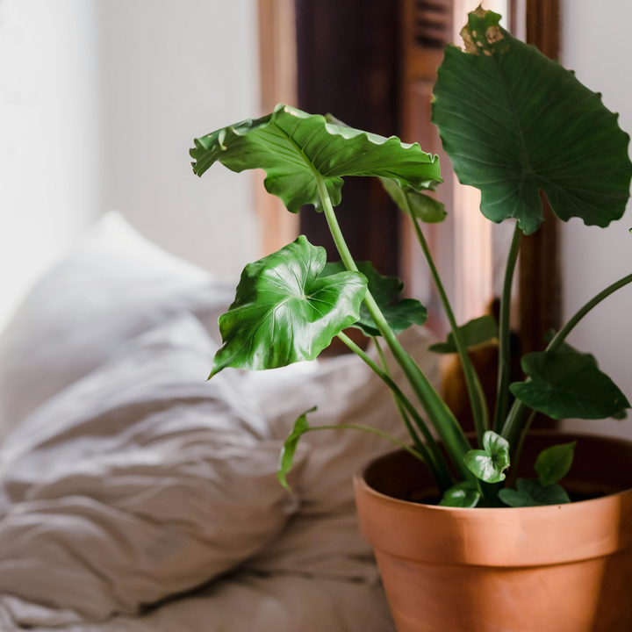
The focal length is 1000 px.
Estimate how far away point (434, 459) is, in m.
1.141
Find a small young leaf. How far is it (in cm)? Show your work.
Position in the image: (286, 309)
Opposite edges: (211, 374), (358, 272)
Apparent span = sqrt((358 - 211)**2 + (374 - 272)**2) = 179 px
Real span ~ 16.0 cm
Depth = focal length * real span / apparent span = 1000 * 16.0 / 179 = 89.4 cm
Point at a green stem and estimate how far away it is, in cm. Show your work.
Position in the image: (403, 357)
Opposite edges: (313, 173), (471, 478)
Apparent span = sqrt((471 - 313)**2 + (478 - 173)**2) = 343 px
Real span ~ 37.3 cm
Depth = focal length * real span / apparent span = 1000 * 37.3 / 343 = 108.7 cm
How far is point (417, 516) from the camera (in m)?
1.015
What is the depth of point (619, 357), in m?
1.276
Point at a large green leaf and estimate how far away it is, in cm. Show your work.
Position in the image: (312, 154)
Opposite edges: (196, 146), (438, 167)
Apparent span = sqrt((438 - 196)**2 + (167 - 146)**2) = 243 px
Real span ~ 23.3 cm
Depth = focal length * real span / apparent span = 1000 * 23.3 / 243 = 95.9 cm
